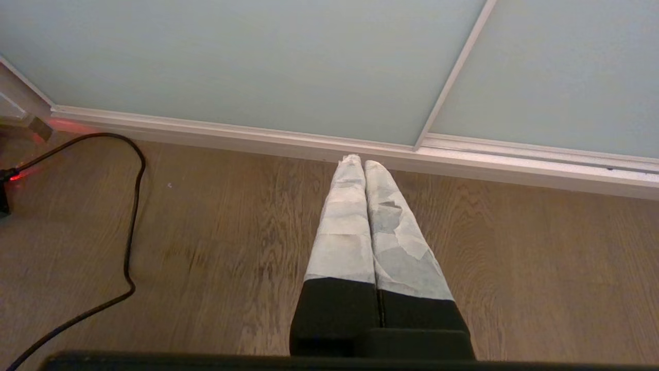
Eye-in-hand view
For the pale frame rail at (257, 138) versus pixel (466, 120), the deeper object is the pale frame rail at (257, 138).
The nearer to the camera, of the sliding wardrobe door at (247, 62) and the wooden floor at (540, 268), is the sliding wardrobe door.
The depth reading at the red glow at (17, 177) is 73 cm.
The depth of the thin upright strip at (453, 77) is 51 cm.
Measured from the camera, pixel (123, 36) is 52 cm away.
